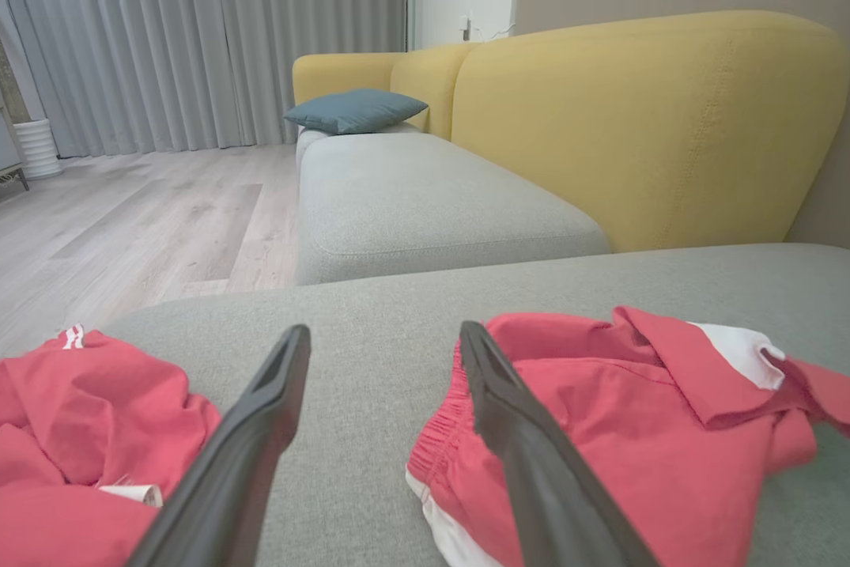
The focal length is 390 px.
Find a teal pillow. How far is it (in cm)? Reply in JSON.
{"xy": [360, 111], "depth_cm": 157.7}
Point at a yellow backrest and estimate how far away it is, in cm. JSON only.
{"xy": [662, 117], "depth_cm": 61.2}
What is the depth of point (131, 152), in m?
3.279
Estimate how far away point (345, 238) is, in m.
0.646
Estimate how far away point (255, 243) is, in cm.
150.8
